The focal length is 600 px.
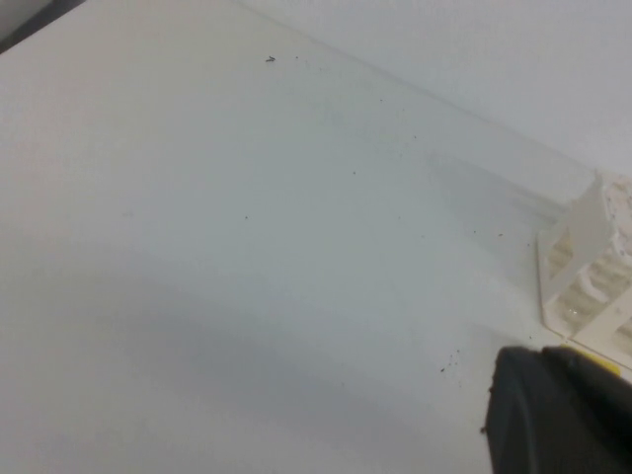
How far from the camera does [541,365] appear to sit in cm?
10.4

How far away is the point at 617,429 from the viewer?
0.293 ft

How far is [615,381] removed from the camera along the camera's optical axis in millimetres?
99

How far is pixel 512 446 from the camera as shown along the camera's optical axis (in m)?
0.10

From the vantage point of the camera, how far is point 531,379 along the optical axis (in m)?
0.10

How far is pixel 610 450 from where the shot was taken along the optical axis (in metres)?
0.08

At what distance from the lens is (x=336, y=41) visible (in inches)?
23.27

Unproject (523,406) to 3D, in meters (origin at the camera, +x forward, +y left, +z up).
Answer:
(0.096, -0.033, -0.026)

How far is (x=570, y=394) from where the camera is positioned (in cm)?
9.4

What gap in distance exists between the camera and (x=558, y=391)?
0.10 m
